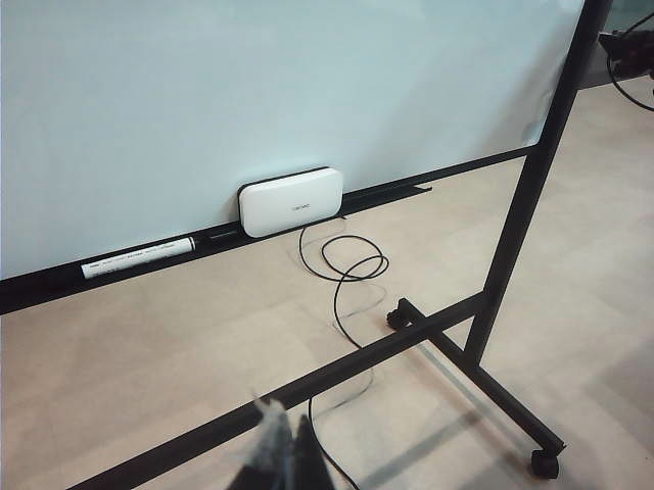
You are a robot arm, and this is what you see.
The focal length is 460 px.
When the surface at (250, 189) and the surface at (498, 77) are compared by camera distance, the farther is the surface at (498, 77).
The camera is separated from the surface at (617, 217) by 195.8 cm.
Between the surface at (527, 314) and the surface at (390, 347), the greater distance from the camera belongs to the surface at (527, 314).
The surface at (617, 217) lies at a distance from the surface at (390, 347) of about 156.6 cm.
